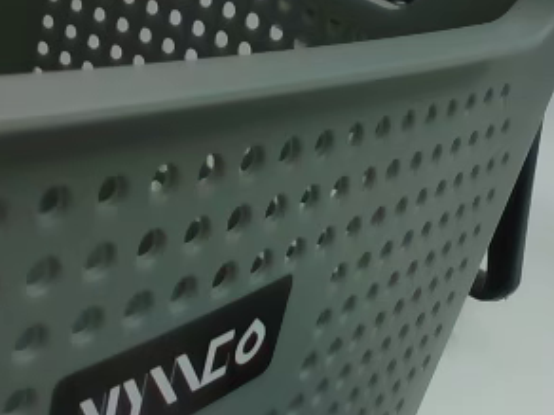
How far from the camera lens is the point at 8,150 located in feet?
0.42

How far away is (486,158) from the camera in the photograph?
0.27 metres

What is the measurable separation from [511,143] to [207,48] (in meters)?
0.14

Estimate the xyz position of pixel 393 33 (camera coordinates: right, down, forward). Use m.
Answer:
(0.036, -0.053, 0.358)

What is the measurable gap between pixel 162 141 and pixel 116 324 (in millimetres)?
29

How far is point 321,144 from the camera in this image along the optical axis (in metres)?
0.20

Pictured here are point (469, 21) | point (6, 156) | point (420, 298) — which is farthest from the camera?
point (469, 21)

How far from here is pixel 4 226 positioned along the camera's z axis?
14.0 centimetres

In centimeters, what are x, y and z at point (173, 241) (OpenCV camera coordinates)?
(-1.5, 0.5, 16.9)

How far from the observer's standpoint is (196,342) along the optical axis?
0.613 feet

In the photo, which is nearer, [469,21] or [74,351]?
[74,351]

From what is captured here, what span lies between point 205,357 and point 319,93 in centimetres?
5.1

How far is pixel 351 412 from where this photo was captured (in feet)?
0.88

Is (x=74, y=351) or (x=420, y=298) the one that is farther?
(x=420, y=298)

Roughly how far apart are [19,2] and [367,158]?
9.79 inches

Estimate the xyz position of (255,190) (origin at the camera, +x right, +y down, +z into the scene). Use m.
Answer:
(-0.003, -0.003, 0.181)

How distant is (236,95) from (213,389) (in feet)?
0.22

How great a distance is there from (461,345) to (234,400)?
10.37 inches

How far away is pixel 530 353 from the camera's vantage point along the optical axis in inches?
18.48

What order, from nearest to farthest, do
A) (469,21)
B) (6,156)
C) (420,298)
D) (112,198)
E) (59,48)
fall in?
(6,156) → (112,198) → (420,298) → (469,21) → (59,48)

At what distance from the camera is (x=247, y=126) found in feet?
0.56

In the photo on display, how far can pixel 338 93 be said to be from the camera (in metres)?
0.18

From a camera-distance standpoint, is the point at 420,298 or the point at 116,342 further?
the point at 420,298
